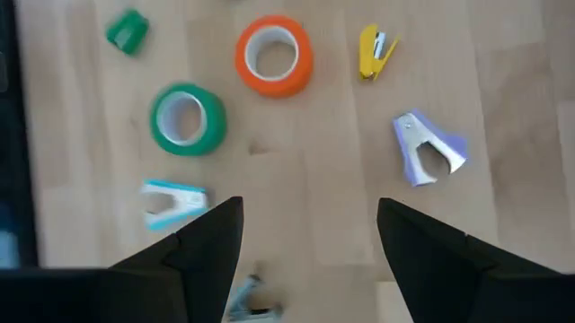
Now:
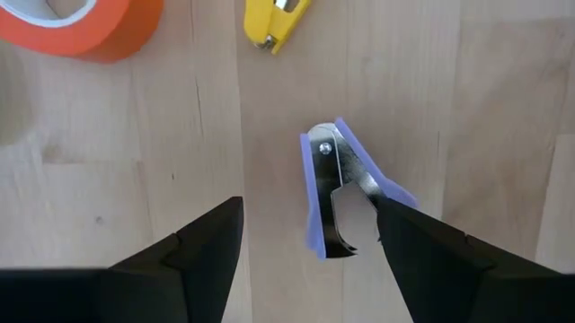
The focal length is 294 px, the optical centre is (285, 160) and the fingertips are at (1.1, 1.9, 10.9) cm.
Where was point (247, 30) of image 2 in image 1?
[361, 70]
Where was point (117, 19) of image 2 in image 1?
[300, 75]
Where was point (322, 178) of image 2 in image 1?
[409, 141]
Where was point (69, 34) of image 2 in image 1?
[277, 84]
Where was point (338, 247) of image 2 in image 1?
[424, 178]
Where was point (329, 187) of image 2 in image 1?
[414, 146]
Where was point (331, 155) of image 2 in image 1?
[412, 129]
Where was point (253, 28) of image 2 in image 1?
[364, 69]
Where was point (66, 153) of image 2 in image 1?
[260, 148]
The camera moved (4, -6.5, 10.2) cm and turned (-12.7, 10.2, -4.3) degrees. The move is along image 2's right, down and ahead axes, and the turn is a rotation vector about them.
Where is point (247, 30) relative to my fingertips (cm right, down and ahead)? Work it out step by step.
In image 1: (361, 70)
Lens distortion: small
Corrected for the turn = (361, 70) rotated by (12.7, -10.2, 4.3) degrees = (321, 1)
Shift in x = 321 − 247 = 74 px
Pixels from centre = 321 − 285 = 36 px
Depth = (focal length × move right − pixels from centre × move ahead) / shift = (294 × 4 − 36 × 10.2) / 74 = (1176 − 367.2) / 74 = 808.8 / 74 = 10.9 cm
Right of the camera = (x − centre x) × depth / focal length = (247 − 285) × 10.9 / 294 = -1.4 cm
Down from the camera = (y − centre y) × depth / focal length = (30 − 160) × 10.9 / 294 = -4.8 cm
Offset = (right, down, depth) − fingertips = (-1.4, -4.8, 10.9) − (1.1, 1.9, 10.9) = (-2.5, -6.7, 0.0) cm
Would closing now pinch that exact spot? no
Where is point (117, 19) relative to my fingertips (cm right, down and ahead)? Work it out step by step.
In image 1: (300, 75)
Lens distortion: small
Corrected for the turn = (300, 75) rotated by (12.7, -10.2, 4.3) degrees = (256, -3)
Shift in x = 256 − 117 = 139 px
Pixels from centre = 256 − 285 = -29 px
Depth = (focal length × move right − pixels from centre × move ahead) / shift = (294 × 4 − (-29) × 10.2) / 139 = (1176 − (-295.8)) / 139 = 1471.8 / 139 = 10.6 cm
Right of the camera ≈ -6.2 cm
Down from the camera ≈ -5.2 cm
Offset = (right, down, depth) − fingertips = (-6.2, -5.2, 10.6) − (1.1, 1.9, 10.9) = (-7.3, -7.1, -0.3) cm
Would closing now pinch that exact spot? no
